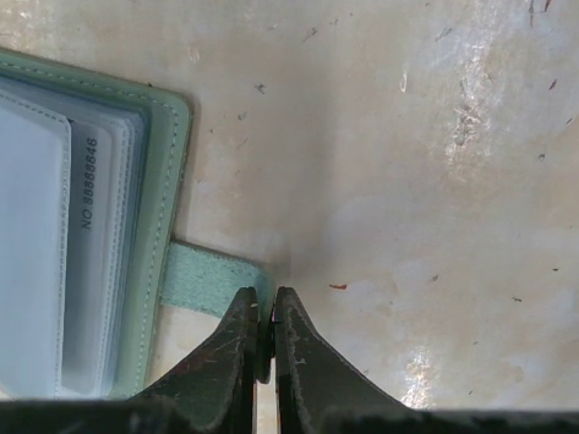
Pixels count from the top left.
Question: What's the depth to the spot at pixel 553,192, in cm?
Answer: About 13.8 cm from the camera.

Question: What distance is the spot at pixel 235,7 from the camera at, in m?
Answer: Roughly 0.125 m.

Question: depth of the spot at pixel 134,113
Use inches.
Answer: Looks like 5.2 in.

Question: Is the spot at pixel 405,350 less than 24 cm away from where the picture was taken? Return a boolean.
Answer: True

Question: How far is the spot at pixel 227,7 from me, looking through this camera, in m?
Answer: Its depth is about 0.125 m.

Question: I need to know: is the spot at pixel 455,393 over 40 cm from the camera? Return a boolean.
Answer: False

